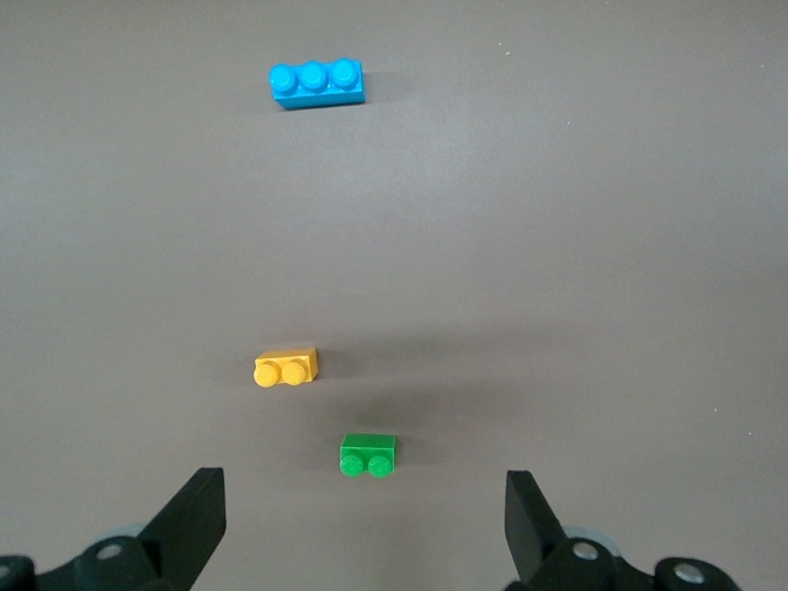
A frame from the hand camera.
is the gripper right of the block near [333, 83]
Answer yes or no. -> yes
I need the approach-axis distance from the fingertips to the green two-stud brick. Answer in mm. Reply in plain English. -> Around 373 mm to go.
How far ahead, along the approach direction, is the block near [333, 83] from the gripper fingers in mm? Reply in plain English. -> 354 mm from the fingertips.
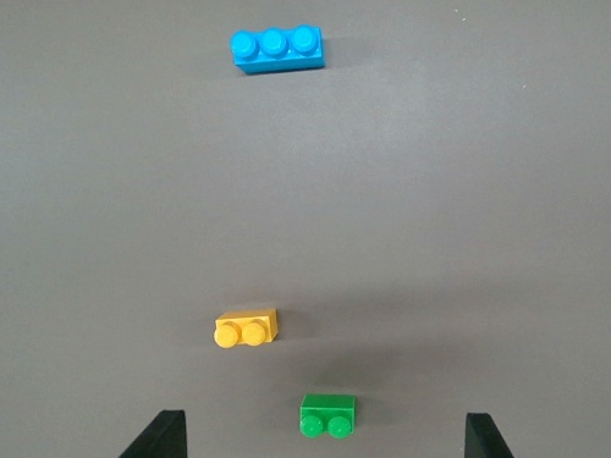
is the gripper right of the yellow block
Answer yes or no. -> yes
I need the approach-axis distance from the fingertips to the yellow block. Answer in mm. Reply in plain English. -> Around 362 mm to go.
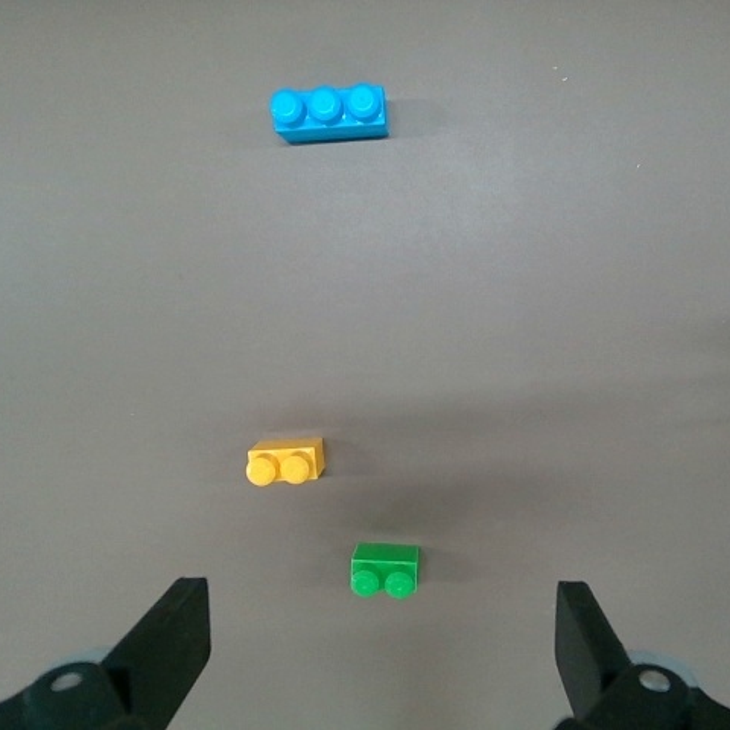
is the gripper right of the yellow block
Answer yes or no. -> yes
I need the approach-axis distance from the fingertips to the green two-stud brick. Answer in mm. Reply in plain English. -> Around 376 mm to go.
